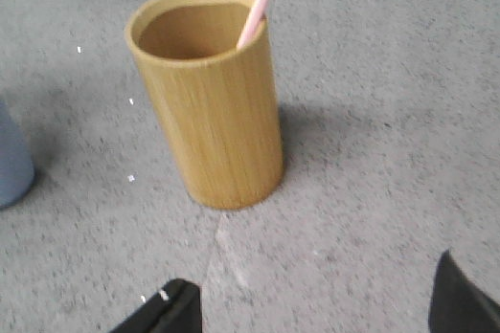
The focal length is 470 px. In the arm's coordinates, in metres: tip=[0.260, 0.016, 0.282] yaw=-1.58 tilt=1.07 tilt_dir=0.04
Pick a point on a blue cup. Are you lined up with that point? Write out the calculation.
Blue cup: at (15, 160)
Spot straight below the gripper: below the picture
Gap right in the picture ≈ -0.230 m
Gap up in the picture ≈ 0.191 m
Picture right, in the arm's axes = (cos(yaw), sin(yaw)) = (cos(-1.58), sin(-1.58)) = (-0.009, -1.000)
Picture up, in the arm's axes = (-sin(yaw), cos(yaw)) = (1.000, -0.009)
Move = gap right × picture right + gap up × picture up = -0.230 × (-0.009, -1.000) + 0.191 × (1.000, -0.009) = (0.193, 0.228) m
Goal = tip + move = (0.260, 0.016) + (0.193, 0.228) = (0.453, 0.244) m
Distance to move = √(0.193² + 0.228²) = 0.299 m
Lined up (within 0.02 m)? 0.299 ≥ 0.02, so no
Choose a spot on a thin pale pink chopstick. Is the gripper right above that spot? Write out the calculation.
Thin pale pink chopstick: at (256, 14)
Spot straight below the gripper: below the picture
Gap right in the picture ≈ -0.033 m
Gap up in the picture ≈ 0.193 m
Picture right, in the arm's axes = (cos(yaw), sin(yaw)) = (cos(-1.58), sin(-1.58)) = (-0.009, -1.000)
Picture up, in the arm's axes = (-sin(yaw), cos(yaw)) = (1.000, -0.009)
Move = gap right × picture right + gap up × picture up = -0.033 × (-0.009, -1.000) + 0.193 × (1.000, -0.009) = (0.193, 0.031) m
Goal = tip + move = (0.260, 0.016) + (0.193, 0.031) = (0.453, 0.047) m
Distance to move = √(0.193² + 0.031²) = 0.195 m
Lined up (within 0.02 m)? 0.195 ≥ 0.02, so no
